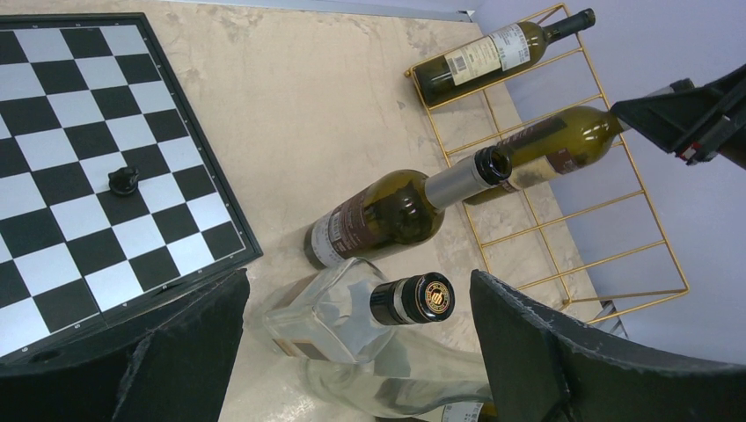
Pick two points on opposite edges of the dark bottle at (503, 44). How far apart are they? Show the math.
Actual span: about 7.4 cm
Opposite edges: (497, 30), (515, 72)
Span in pixels = sqrt((515 - 497)^2 + (72 - 30)^2) = 46 px
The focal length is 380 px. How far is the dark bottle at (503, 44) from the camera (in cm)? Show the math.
Distance from the camera = focal length * actual span / span in pixels = 380 * 7.4 / 46 = 61.1 cm
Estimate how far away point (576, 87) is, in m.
0.773
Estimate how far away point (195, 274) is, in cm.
38.9
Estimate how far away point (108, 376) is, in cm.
6.4
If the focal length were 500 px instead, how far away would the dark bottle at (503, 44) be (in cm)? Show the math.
Distance from the camera = focal length * actual span / span in pixels = 500 * 7.4 / 46 = 80.4 cm
